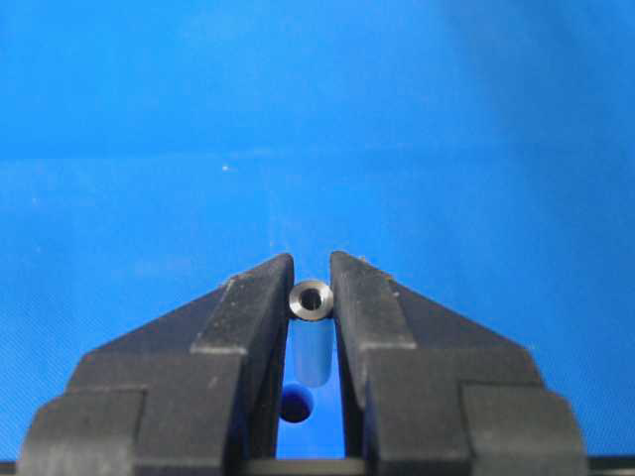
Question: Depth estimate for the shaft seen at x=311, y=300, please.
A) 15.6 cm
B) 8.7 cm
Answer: A

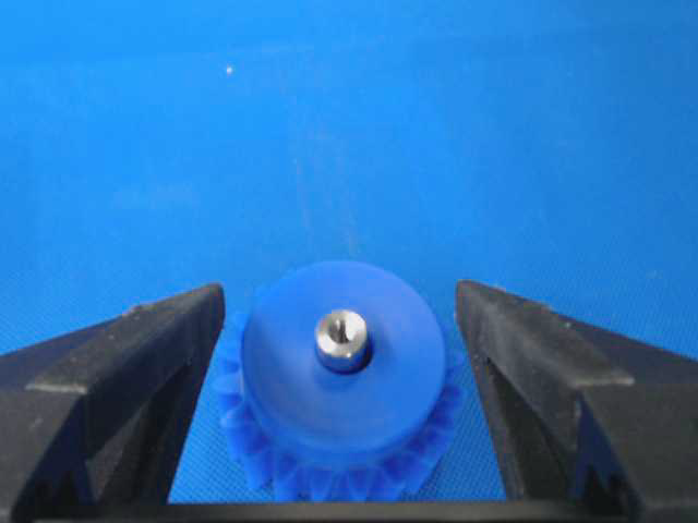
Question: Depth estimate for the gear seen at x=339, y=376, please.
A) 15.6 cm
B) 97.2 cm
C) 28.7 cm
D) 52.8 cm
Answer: A

